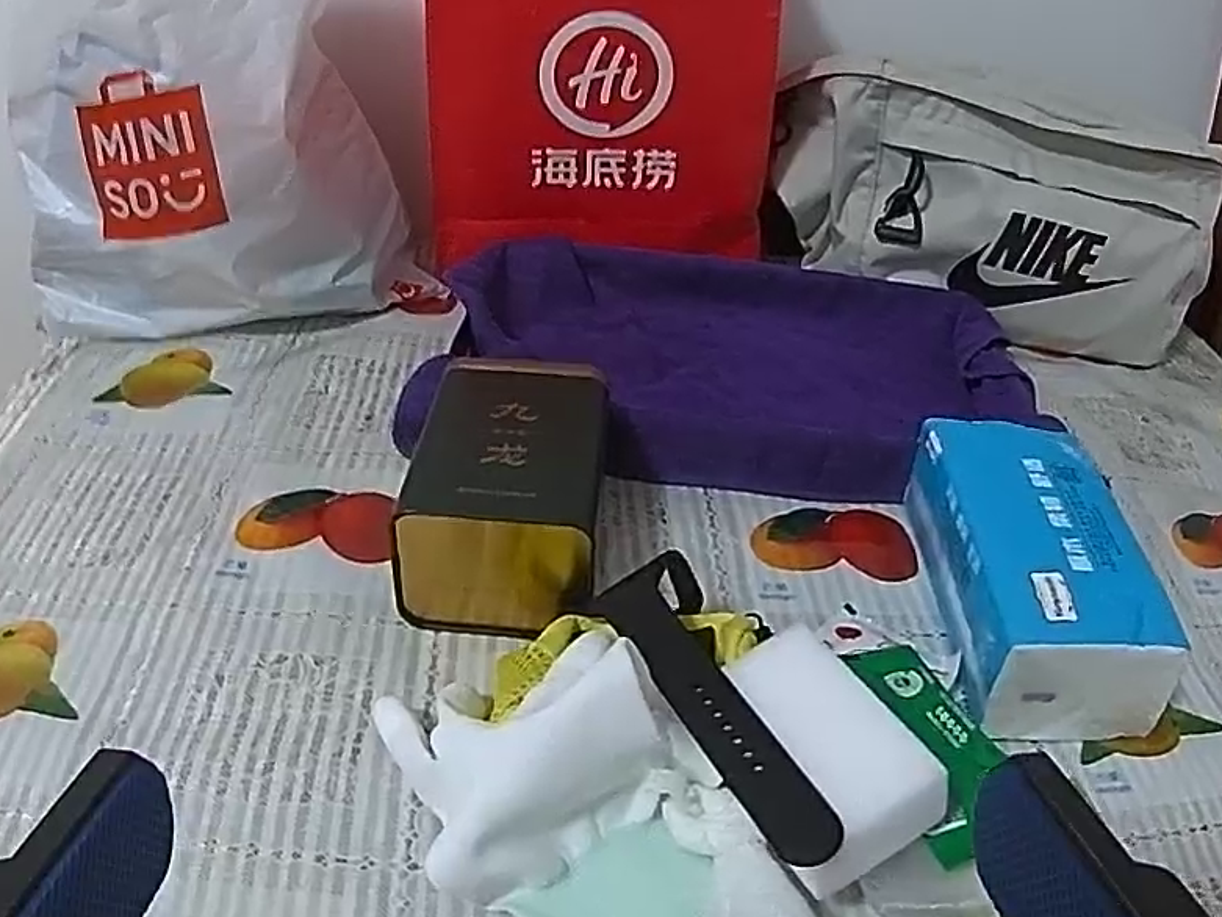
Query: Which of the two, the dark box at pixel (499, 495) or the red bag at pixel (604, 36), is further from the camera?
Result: the red bag
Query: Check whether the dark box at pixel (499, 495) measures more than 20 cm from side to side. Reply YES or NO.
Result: NO
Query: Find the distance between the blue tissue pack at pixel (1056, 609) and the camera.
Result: ~33.8 cm
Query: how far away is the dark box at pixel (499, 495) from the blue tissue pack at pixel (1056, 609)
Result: ~22.3 cm
